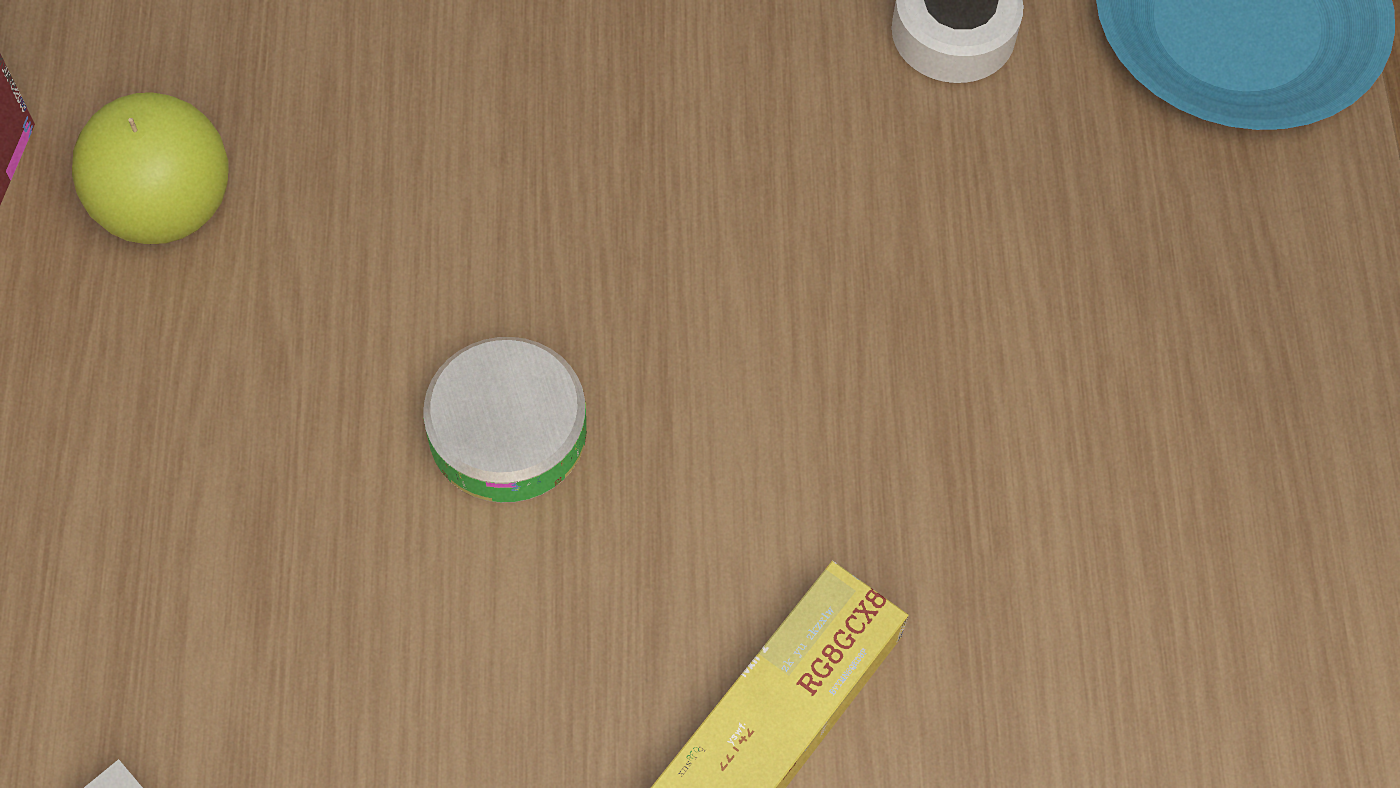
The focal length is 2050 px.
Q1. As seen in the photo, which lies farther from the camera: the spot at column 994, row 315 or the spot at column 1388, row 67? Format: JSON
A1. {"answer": "spot at column 1388, row 67"}

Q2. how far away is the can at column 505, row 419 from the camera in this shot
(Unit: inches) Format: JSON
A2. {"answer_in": 42.1}

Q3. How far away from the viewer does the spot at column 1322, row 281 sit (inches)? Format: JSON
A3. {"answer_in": 45.6}

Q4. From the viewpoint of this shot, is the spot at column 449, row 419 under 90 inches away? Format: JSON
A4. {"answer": true}

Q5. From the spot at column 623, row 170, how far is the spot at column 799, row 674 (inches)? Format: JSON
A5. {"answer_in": 12.9}

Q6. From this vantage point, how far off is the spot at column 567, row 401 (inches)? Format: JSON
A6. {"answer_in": 42.3}

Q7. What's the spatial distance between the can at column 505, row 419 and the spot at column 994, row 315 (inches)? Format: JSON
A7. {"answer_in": 11.1}

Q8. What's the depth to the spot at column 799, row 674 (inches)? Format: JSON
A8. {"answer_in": 39.8}

